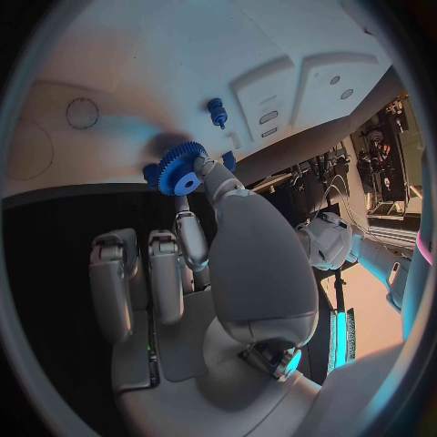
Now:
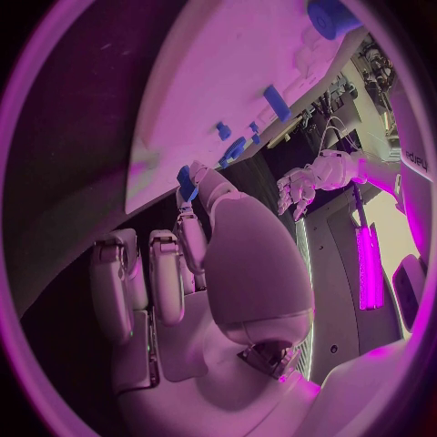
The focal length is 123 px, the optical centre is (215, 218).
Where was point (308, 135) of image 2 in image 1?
[292, 195]
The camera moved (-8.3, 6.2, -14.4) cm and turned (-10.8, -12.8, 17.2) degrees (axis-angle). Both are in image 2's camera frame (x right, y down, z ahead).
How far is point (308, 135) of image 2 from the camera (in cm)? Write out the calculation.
Same point in image 1: (292, 195)
Lens distortion: too large to triangulate
Depth ≈ 170.0 cm
